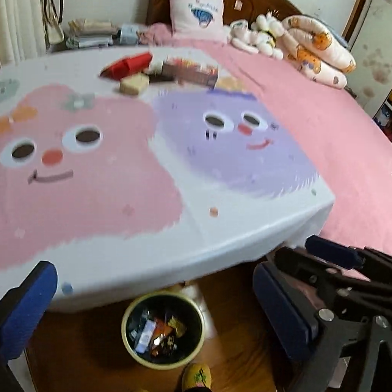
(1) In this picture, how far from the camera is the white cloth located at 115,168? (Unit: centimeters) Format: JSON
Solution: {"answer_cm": 32.1}
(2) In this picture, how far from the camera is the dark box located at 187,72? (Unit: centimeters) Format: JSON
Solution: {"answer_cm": 50.4}
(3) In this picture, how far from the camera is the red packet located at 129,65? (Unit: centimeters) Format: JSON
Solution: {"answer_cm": 43.0}
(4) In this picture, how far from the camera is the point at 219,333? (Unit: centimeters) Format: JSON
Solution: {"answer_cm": 83.3}
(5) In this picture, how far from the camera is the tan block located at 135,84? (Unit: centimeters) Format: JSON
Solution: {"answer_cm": 42.6}
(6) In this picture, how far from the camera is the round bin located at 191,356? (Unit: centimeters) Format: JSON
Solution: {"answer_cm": 54.3}
